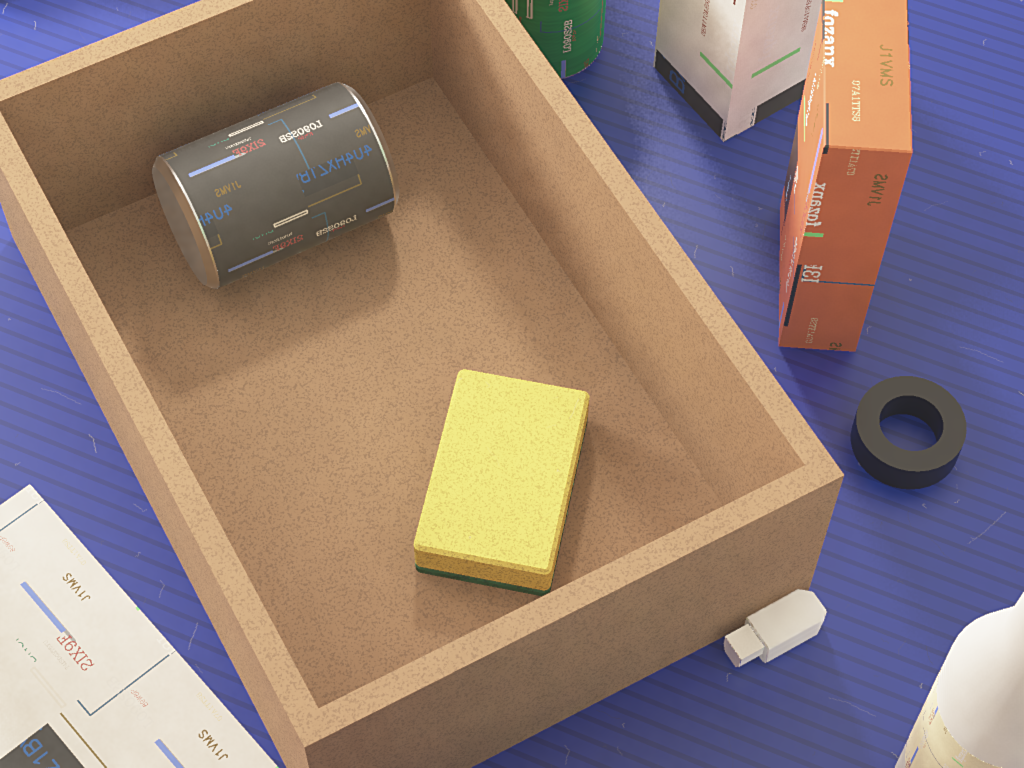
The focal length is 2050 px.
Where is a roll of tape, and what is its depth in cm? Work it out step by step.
Pixel: (920, 406)
Edge pixels: (888, 485), (927, 380)
Size in pixels = √((927 - 888)² + (485 - 380)²) = 112 px
True size ≈ 5.8 cm
Distance from the camera = focal length × true size / size in pixels = 2050 × 5.8 / 112 = 106.2 cm
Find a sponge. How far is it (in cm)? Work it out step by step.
Pixel: (502, 483)
Edge pixels: (478, 583), (523, 380)
Size in pixels = √((523 - 478)² + (583 - 380)²) = 208 px
True size ≈ 10.5 cm
Distance from the camera = focal length × true size / size in pixels = 2050 × 10.5 / 208 = 103.5 cm
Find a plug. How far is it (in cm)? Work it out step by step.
Pixel: (776, 628)
Edge pixels: (728, 655), (820, 604)
Size in pixels = √((820 - 728)² + (655 - 604)²) = 105 px
True size ≈ 5.1 cm
Distance from the camera = focal length × true size / size in pixels = 2050 × 5.1 / 105 = 99.6 cm
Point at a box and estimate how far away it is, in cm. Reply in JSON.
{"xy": [844, 172], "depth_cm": 93.4}
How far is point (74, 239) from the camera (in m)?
1.093
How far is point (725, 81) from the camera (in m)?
1.095
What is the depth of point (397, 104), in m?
1.141
